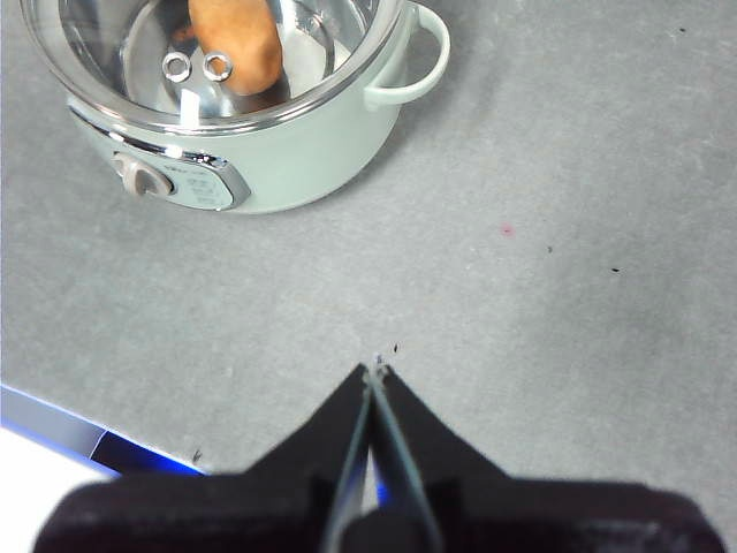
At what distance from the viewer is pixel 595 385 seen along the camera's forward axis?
0.392m

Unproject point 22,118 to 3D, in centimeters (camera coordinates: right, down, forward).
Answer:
(-30.1, -13.3, 44.1)

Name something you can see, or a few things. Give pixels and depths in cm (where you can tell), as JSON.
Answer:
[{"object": "pot", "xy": [289, 151], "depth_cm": 32.6}, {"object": "glass lid", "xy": [139, 59]}, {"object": "potato", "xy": [236, 43], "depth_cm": 34.5}]

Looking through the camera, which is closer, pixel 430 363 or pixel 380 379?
pixel 380 379

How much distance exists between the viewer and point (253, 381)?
38.8 centimetres

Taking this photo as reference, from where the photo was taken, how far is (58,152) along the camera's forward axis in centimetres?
43.3

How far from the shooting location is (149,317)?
1.308ft

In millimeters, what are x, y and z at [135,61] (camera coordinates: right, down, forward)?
(-189, -166, 406)

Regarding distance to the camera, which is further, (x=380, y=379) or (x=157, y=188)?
(x=157, y=188)

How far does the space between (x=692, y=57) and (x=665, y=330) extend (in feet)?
0.843

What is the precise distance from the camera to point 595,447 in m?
0.380

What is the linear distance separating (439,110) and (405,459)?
16.17 inches

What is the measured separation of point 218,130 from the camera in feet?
0.955

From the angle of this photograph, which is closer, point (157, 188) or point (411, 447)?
point (411, 447)

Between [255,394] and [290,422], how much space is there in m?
0.034

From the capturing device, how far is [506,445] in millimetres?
379

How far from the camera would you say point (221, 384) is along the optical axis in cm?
38.7

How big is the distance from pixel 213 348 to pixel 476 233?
0.740ft
